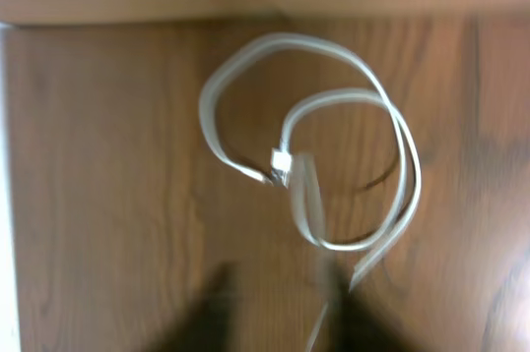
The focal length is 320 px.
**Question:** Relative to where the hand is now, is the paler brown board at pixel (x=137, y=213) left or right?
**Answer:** left

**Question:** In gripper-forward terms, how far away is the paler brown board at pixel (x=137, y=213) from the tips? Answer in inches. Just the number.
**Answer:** 8.6

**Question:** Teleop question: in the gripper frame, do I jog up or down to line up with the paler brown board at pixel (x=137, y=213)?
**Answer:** down

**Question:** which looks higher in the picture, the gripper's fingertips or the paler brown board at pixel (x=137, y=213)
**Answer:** the paler brown board at pixel (x=137, y=213)

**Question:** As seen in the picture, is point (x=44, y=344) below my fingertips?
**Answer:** yes

